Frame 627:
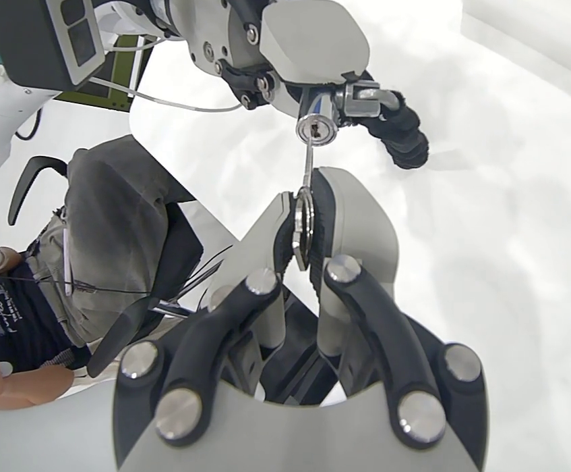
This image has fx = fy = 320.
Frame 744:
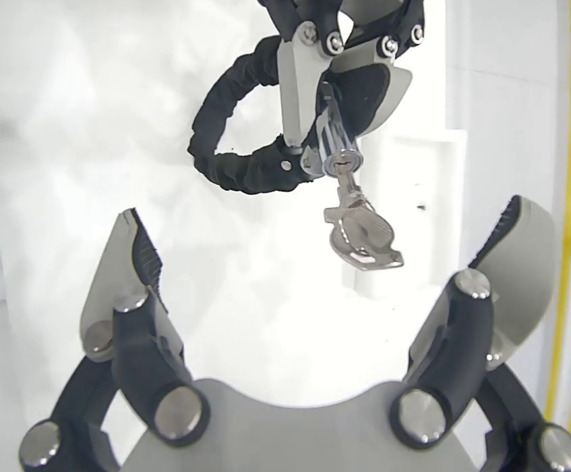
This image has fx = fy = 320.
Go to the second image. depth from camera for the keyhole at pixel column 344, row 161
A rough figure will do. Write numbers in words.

Fourteen centimetres.

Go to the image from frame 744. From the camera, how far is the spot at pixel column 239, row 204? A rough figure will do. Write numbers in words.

Forty-two centimetres.

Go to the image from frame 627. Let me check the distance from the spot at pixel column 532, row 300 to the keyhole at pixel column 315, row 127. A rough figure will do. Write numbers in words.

Thirty-six centimetres.

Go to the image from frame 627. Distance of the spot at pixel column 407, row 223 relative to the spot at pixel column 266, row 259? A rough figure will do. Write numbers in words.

Thirty-five centimetres.

